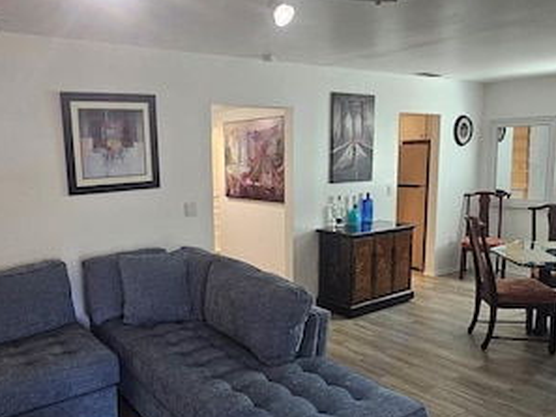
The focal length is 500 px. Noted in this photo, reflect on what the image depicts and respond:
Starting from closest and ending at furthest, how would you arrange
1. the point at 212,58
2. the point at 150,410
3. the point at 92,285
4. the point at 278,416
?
the point at 278,416, the point at 150,410, the point at 92,285, the point at 212,58

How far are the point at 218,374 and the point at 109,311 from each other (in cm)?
113

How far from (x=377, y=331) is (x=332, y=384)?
2.10m

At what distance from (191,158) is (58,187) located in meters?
1.07

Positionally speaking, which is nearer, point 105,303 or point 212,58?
point 105,303

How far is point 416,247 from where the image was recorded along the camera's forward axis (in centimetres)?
651

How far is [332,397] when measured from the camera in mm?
2212

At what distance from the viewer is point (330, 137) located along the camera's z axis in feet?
16.2

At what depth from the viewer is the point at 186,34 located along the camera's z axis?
3.22 m

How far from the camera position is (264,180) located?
5276 mm

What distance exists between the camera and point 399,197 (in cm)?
659

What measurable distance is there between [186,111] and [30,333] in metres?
1.97

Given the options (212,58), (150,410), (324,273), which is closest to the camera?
(150,410)

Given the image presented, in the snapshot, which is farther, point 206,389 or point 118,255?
point 118,255

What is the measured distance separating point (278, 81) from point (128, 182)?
1.68 m

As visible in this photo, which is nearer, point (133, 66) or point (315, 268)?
point (133, 66)

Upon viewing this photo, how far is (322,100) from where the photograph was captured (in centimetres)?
482

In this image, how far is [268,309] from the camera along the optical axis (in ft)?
8.68

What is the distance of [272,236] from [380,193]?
130cm

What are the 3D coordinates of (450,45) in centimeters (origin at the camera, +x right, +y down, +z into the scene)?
(127, -122, 395)

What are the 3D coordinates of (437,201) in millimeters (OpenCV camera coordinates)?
(1867, -80, 6175)

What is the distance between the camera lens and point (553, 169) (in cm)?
606

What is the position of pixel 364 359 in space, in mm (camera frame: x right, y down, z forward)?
(630, 1144, 3781)
